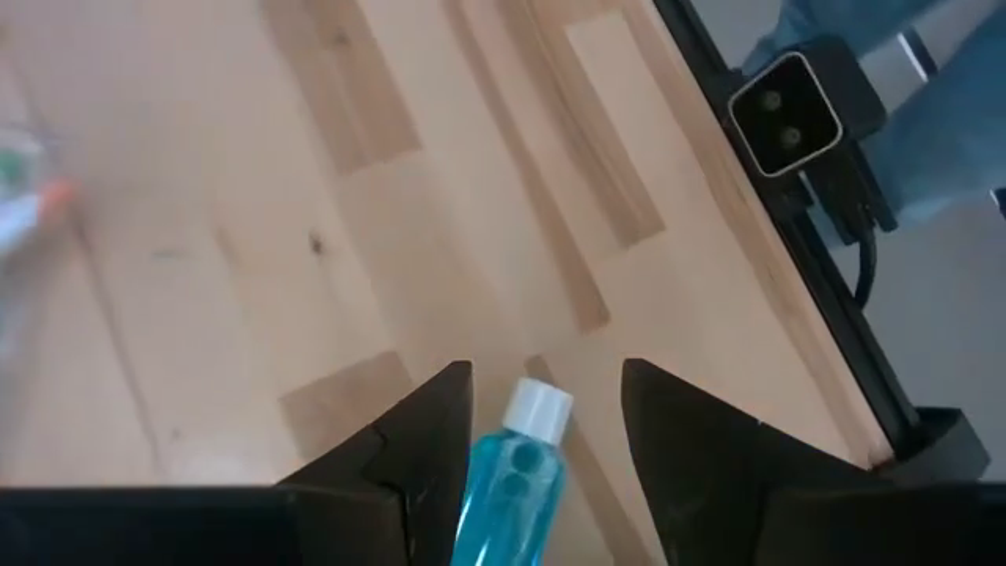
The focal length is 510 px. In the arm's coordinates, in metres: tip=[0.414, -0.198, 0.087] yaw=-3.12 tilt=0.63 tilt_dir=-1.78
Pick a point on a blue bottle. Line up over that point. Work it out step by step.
Blue bottle: pixel (516, 481)
Spot straight below the gripper: (496, 398)
Offset right in the image ≈ 0.004 m
Offset up in the image ≈ -0.029 m
Image right, in the arm's axes = (cos(yaw), sin(yaw)) = (cos(-3.12), sin(-3.12)) = (-1.000, -0.022)
Image up, in the arm's axes = (-sin(yaw), cos(yaw)) = (0.022, -1.000)
Move = offset right × image right + offset up × image up = 0.004 × (-1.000, -0.022) + (-0.029) × (0.022, -1.000) = (-0.005, 0.029) m
Target = tip + move = (0.414, -0.198) + (-0.005, 0.029) = (0.409, -0.169) m
Length of the move = √((-0.005)² + 0.029²) = 0.029 m
Already lined up (within 0.02 m)? 0.029 ≥ 0.02, so no
